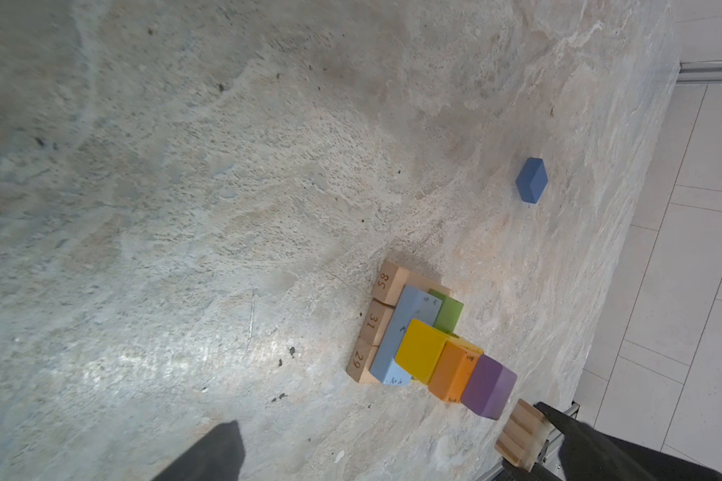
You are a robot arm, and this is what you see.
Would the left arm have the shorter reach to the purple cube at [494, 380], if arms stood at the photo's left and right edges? no
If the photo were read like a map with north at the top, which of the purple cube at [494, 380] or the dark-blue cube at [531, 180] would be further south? the purple cube
